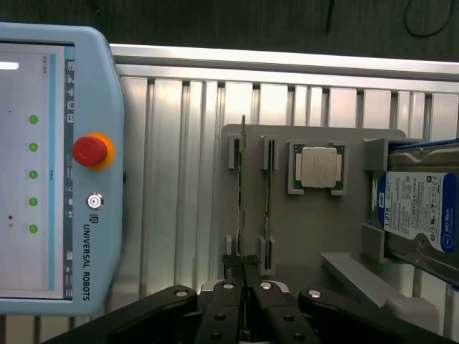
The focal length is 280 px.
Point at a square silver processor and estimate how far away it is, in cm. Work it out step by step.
Pixel: (319, 161)
Endpoints: (318, 187), (319, 146)
Apparent size = √((319 − 318)² + (187 − 146)²) = 41 px
Physical size ≈ 4.3 cm
Distance from the camera = focal length × physical size ÷ apparent size = 280 × 4.3 ÷ 41 = 29.4 cm
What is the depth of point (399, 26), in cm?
119.7
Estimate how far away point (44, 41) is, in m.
0.276
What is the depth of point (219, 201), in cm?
31.9
